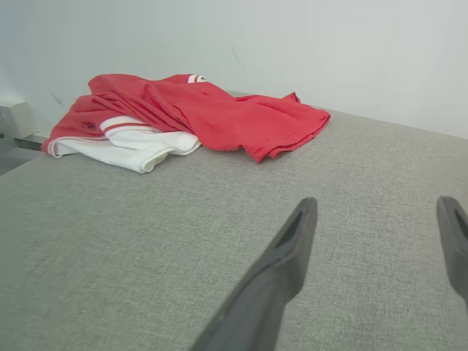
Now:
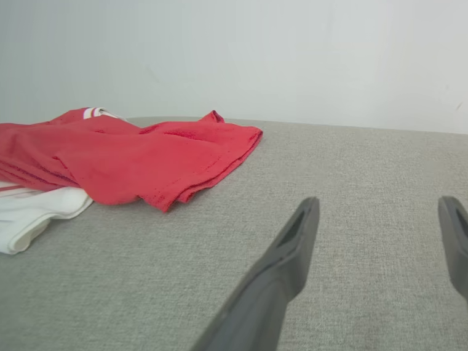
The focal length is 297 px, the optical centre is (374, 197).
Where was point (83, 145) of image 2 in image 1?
[195, 102]
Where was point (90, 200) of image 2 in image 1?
[199, 144]
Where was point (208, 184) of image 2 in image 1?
[290, 148]
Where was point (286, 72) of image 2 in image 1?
[349, 70]
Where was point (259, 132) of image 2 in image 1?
[328, 116]
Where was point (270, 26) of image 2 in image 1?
[343, 28]
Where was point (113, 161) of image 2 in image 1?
[220, 117]
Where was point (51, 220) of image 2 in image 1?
[169, 154]
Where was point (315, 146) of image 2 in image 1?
[372, 134]
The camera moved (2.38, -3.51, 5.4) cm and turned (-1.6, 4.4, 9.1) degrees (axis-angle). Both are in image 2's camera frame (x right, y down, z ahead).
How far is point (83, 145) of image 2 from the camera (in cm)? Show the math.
Match in image 1: (195, 102)
Lens distortion: too large to triangulate
Estimated depth: about 26.7 cm
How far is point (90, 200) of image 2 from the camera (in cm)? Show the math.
Match in image 1: (199, 144)
Lens distortion: too large to triangulate
Estimated depth: about 24.4 cm
